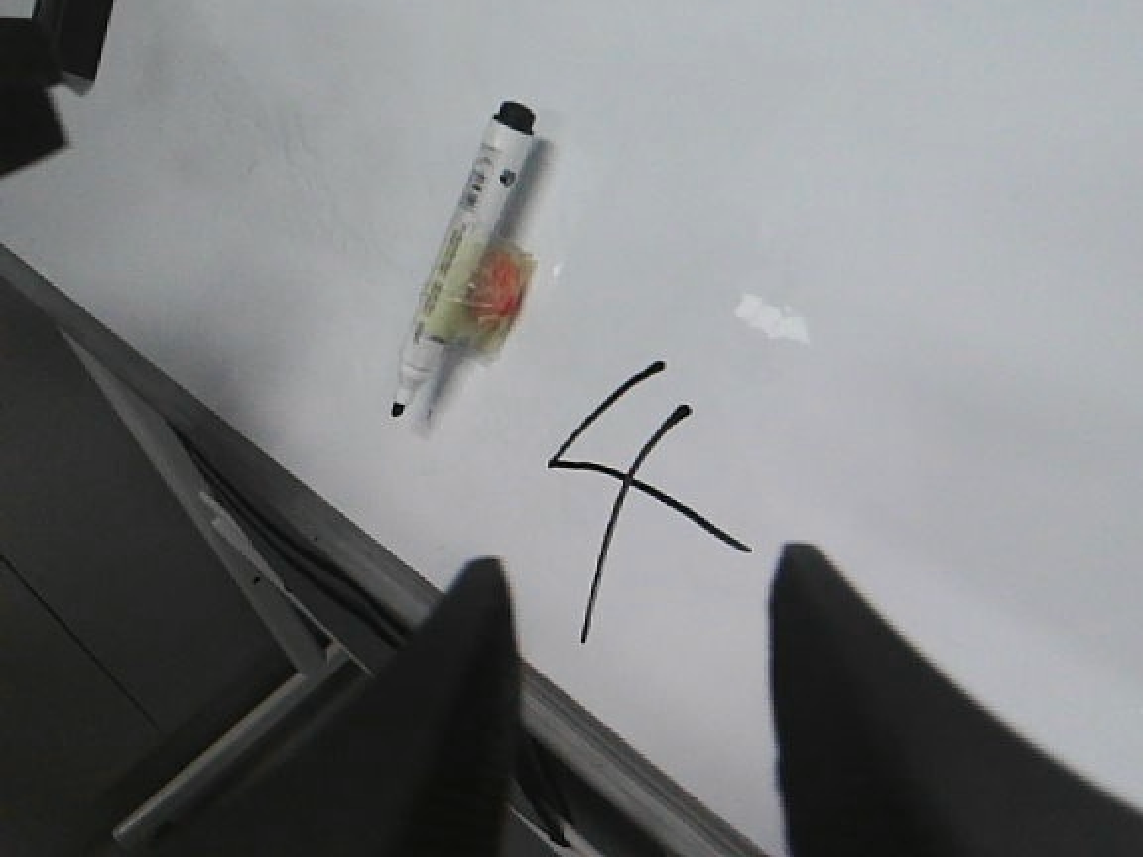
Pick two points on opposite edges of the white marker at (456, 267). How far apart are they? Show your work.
True span: about 12.8 cm
Opposite edges: (401, 412), (520, 105)
Span in the image = sqrt((520 - 401)^2 + (412 - 105)^2) = 329 px
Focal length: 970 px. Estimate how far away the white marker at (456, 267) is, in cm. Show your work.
Distance from the camera = focal length * true span / span in the image = 970 * 12.8 / 329 = 37.7 cm
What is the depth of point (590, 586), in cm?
34.2
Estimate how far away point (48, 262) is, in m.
0.649
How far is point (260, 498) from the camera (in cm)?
47.2
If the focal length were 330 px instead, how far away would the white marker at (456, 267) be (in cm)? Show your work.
Distance from the camera = focal length * true span / span in the image = 330 * 12.8 / 329 = 12.8 cm
